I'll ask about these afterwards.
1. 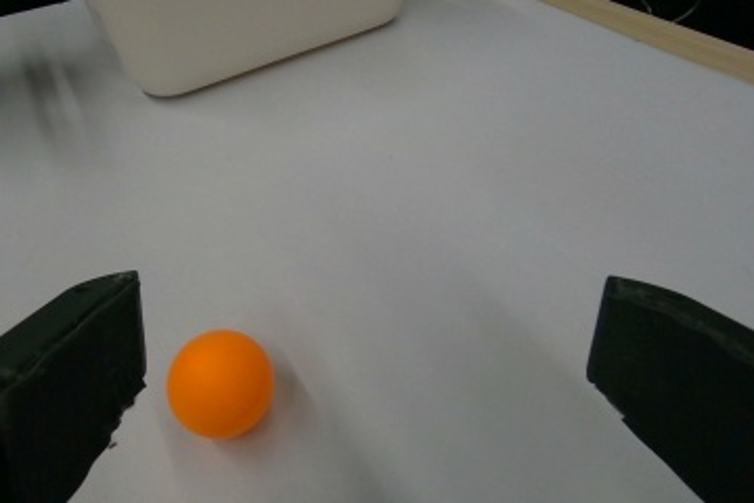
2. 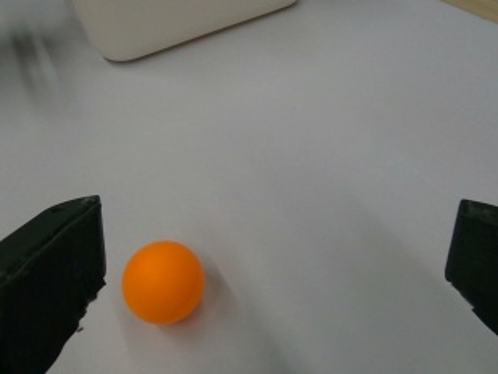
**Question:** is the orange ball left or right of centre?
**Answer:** left

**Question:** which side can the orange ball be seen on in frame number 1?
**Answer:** left

